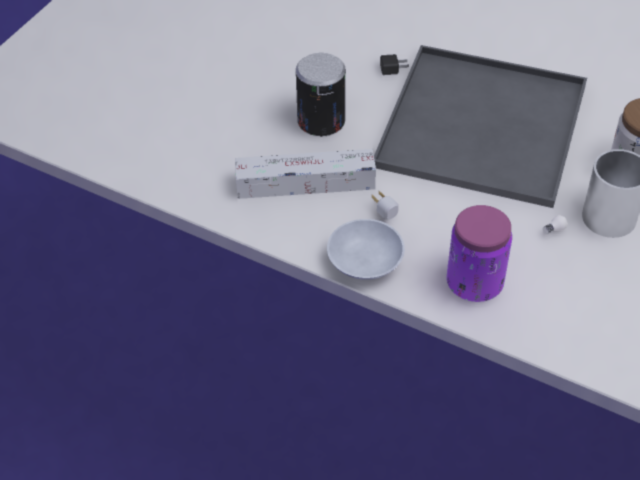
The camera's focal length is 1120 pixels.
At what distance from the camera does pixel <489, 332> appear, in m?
1.46 m

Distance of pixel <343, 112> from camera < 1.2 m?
no

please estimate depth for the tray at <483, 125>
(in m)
1.71 m

